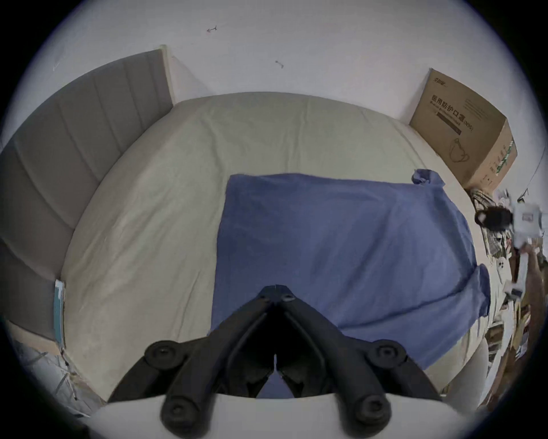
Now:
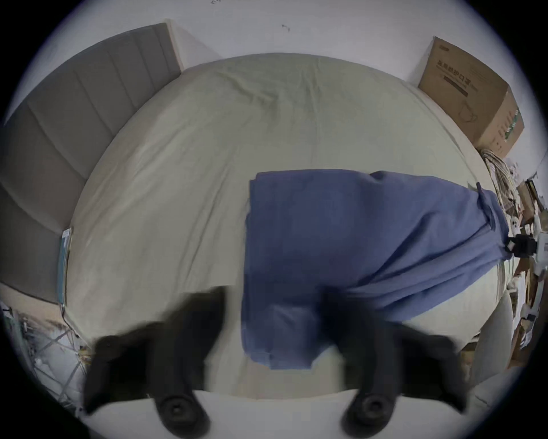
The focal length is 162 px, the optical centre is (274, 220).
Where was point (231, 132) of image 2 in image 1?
[195, 232]
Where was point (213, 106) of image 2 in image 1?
[184, 183]
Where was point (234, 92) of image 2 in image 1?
[208, 161]
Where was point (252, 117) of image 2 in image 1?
[217, 210]
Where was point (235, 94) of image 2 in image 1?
[207, 166]
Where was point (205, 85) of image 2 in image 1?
[184, 141]
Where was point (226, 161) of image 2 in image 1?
[189, 272]
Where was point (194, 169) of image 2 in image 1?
[162, 273]
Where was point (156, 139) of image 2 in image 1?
[131, 217]
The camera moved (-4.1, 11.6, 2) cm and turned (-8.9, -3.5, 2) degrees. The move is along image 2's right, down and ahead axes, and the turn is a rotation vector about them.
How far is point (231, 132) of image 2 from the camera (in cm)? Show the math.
In image 1: (195, 232)
Lens distortion: too large to triangulate
Estimated depth ≈ 21.1 cm
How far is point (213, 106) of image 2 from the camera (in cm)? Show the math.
In image 1: (184, 183)
Lens distortion: too large to triangulate
Estimated depth ≈ 25.6 cm
